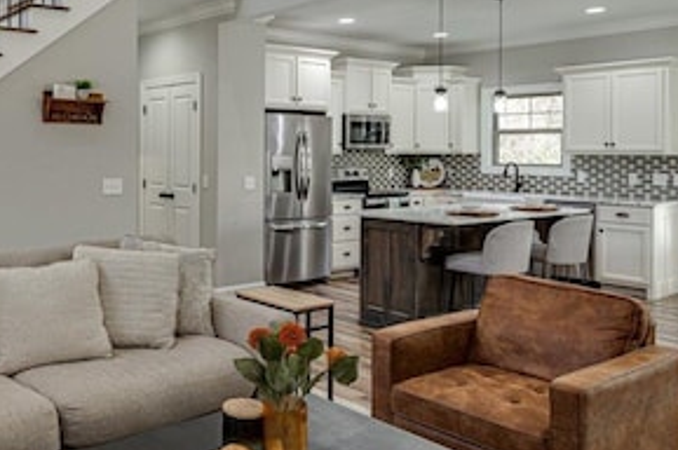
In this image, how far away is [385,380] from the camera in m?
3.10

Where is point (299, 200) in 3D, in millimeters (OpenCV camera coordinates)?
(-436, -259, 6982)

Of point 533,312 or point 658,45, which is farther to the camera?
point 658,45

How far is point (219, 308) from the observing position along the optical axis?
3428mm

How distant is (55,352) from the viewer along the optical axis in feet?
9.03

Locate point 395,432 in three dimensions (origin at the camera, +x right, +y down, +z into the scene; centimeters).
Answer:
(15, 64, 230)

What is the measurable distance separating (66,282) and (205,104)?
360cm

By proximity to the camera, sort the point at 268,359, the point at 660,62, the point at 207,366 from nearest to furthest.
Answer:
the point at 268,359 → the point at 207,366 → the point at 660,62

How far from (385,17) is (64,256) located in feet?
16.0

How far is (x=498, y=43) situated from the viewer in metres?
9.08

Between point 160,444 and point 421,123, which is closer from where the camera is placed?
point 160,444

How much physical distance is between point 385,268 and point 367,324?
0.49 m

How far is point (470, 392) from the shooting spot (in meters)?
3.04

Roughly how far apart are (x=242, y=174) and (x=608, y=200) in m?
4.04

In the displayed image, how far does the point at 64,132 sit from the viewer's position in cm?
476

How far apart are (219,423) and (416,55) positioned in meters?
7.92

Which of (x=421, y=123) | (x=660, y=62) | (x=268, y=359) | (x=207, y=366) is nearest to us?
(x=268, y=359)

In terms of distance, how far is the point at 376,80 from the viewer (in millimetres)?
8359

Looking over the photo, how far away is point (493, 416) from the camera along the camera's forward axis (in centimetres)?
283

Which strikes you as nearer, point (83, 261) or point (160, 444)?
point (160, 444)

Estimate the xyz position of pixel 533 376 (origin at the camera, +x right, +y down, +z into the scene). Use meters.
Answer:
(0.78, 0.62, 3.25)

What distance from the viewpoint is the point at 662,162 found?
804 centimetres

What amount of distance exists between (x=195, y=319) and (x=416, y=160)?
6.71 m
